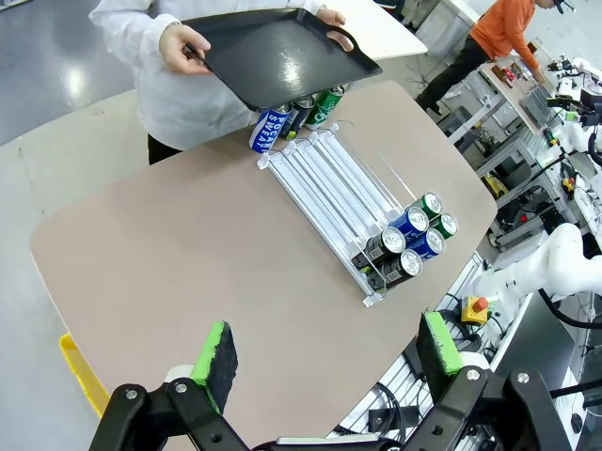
What's the minimum gripper opening that fits around the blue can at pixel [412, 223]?
Answer: 60 mm
depth from camera for the tray at pixel [275, 56]
Answer: 623 mm
Tell me the distance from the viewpoint to the blue can at pixel [412, 223].
Answer: 622 mm
